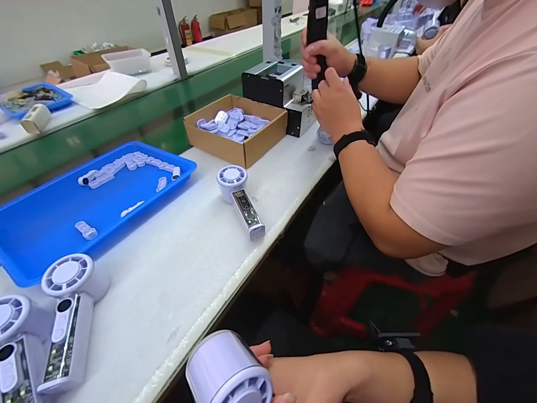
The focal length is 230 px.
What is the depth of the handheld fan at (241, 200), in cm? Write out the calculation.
Edges: (228, 165), (254, 241)
Real span ≈ 15.0 cm
Apparent span = √((254 - 228)² + (241 - 165)²) = 80 px
Depth = focal length · real span / apparent span = 230 · 15.0 / 80 = 43.1 cm
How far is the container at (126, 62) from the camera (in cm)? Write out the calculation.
Edges: (105, 61), (150, 54)
Real span ≈ 19.0 cm
Apparent span = √((150 - 105)² + (61 - 54)²) = 46 px
Depth = focal length · real span / apparent span = 230 · 19.0 / 46 = 95.0 cm
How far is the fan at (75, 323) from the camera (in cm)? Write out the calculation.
Edges: (76, 253), (72, 389)
Real span ≈ 17.2 cm
Apparent span = √((76 - 72)² + (389 - 253)²) = 136 px
Depth = focal length · real span / apparent span = 230 · 17.2 / 136 = 29.1 cm
